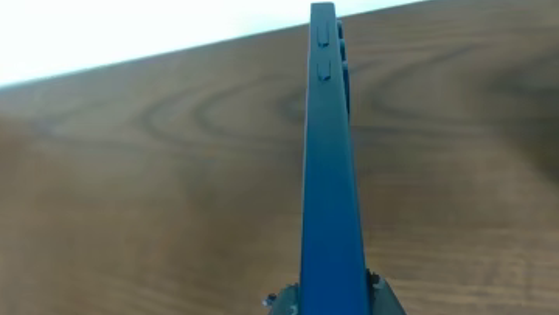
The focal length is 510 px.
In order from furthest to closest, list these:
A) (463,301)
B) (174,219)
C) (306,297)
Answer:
(174,219) → (463,301) → (306,297)

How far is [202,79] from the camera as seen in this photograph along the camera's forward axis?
570 mm

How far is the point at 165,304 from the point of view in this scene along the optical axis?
432mm

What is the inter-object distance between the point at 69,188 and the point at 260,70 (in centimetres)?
26.3

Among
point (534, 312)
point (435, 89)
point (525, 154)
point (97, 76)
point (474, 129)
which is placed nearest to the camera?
point (534, 312)

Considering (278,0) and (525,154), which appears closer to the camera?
(525,154)

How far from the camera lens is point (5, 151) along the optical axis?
0.724 meters

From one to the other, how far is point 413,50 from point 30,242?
18.03 inches

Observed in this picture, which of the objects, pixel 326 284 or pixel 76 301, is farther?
pixel 76 301

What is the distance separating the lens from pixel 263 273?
39.5cm

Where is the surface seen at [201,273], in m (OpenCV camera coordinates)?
(-0.064, 0.096, 0.429)

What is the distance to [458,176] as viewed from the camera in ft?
1.151

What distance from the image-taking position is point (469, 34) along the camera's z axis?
40.8cm

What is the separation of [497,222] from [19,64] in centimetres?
70.0

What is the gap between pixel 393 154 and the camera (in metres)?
0.389

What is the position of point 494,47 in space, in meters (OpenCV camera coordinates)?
(0.173, -0.089, 0.389)

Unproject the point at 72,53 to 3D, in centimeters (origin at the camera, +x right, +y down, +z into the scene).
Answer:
(-27.5, -14.0, 69.1)

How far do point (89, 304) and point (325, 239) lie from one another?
0.450m

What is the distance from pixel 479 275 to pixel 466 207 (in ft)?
0.158

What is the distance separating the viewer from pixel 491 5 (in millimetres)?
412

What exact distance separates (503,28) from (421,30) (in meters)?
0.072

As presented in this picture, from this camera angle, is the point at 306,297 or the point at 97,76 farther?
the point at 97,76

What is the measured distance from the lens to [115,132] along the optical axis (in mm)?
607
